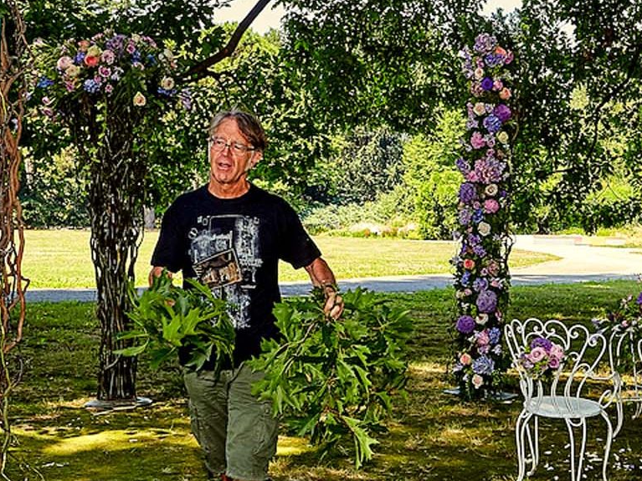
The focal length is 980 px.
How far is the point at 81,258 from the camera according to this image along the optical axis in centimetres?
2814

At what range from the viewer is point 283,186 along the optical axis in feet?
125

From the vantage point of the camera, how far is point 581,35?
11.6 metres

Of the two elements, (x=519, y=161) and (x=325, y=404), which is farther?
(x=519, y=161)

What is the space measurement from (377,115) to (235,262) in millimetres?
10592

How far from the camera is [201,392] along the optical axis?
433 cm

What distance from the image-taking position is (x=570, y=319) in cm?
1503

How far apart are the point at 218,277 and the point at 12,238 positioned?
0.87 metres

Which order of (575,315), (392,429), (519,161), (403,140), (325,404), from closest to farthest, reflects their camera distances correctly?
1. (325,404)
2. (392,429)
3. (519,161)
4. (575,315)
5. (403,140)

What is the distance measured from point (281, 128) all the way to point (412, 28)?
299 cm

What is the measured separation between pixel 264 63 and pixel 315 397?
8271 millimetres

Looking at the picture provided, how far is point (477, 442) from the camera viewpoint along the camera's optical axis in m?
7.64

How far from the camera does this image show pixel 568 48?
12.3 metres

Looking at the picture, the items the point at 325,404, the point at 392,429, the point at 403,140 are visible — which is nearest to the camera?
the point at 325,404

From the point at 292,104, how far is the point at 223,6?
2.34m

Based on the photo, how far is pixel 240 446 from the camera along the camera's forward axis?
4171mm

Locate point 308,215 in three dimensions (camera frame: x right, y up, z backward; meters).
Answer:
(-0.63, 1.30, -51.93)

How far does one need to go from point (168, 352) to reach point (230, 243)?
56 cm

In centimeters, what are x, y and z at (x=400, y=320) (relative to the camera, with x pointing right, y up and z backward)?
(34, -35, -419)

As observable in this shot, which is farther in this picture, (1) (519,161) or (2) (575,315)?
(2) (575,315)

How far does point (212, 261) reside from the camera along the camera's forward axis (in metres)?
4.32

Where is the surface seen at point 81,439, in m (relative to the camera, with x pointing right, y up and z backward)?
(-1.87, -1.57, -7.71)

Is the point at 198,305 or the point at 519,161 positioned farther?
the point at 519,161
